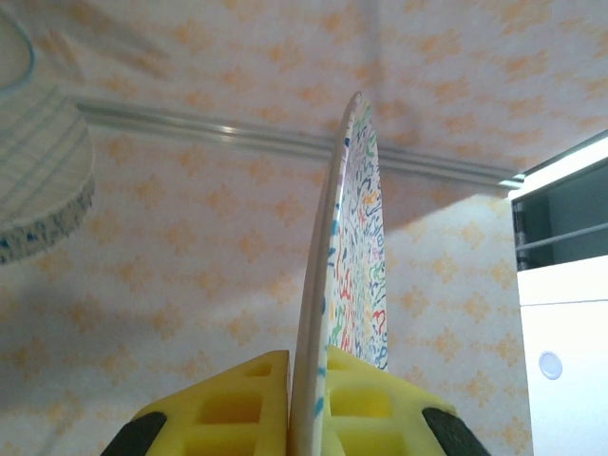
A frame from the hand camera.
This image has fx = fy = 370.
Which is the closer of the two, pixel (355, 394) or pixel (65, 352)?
pixel (355, 394)
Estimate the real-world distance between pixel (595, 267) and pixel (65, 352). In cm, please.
225.6 cm
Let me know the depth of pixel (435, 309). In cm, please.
69.0 cm
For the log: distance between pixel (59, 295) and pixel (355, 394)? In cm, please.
64.7 cm
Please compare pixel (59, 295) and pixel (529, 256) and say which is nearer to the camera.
pixel (59, 295)
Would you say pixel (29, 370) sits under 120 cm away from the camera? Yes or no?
yes
